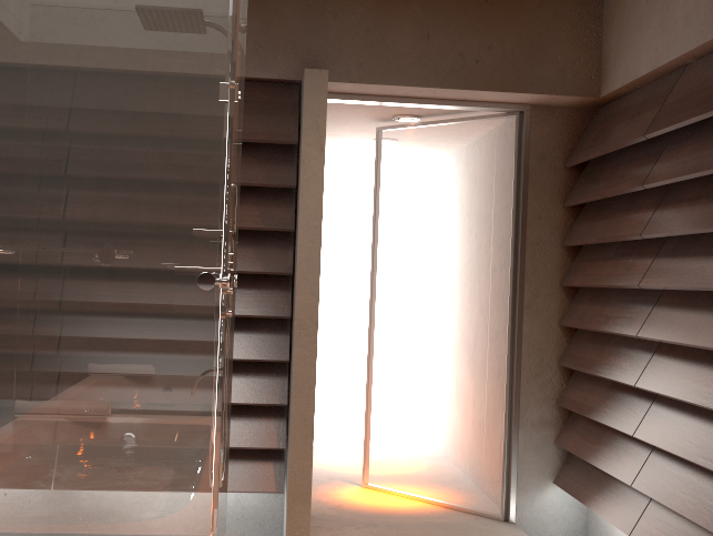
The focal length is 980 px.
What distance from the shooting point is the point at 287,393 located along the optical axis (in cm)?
443

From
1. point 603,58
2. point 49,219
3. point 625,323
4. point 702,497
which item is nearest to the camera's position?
point 49,219

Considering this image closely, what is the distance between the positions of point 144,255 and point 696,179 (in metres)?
2.11

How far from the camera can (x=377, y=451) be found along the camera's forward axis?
5.31 meters

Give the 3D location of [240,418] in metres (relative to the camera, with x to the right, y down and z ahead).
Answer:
(-0.51, 0.66, 4.30)

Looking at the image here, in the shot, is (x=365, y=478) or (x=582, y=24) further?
(x=365, y=478)

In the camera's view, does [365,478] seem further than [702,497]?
Yes

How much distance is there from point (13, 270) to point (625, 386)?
263 cm

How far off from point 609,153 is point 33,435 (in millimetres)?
3018

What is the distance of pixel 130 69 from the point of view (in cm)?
233

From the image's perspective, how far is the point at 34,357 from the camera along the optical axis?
2308mm

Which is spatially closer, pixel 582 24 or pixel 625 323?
pixel 625 323

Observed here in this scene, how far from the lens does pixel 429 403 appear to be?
506 centimetres

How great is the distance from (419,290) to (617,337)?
1.25 metres

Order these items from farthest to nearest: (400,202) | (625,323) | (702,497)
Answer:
(400,202) > (625,323) > (702,497)

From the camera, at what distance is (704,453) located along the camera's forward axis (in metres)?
3.17

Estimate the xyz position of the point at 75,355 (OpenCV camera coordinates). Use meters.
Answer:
(-0.66, 0.21, 2.32)

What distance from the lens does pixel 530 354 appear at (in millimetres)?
4694

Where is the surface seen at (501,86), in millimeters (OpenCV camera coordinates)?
(655, -820, 4437)

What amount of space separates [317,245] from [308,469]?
933 mm

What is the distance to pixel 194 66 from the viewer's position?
92.5 inches

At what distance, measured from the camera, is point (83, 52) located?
2.32m

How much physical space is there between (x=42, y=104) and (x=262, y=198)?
6.69 ft
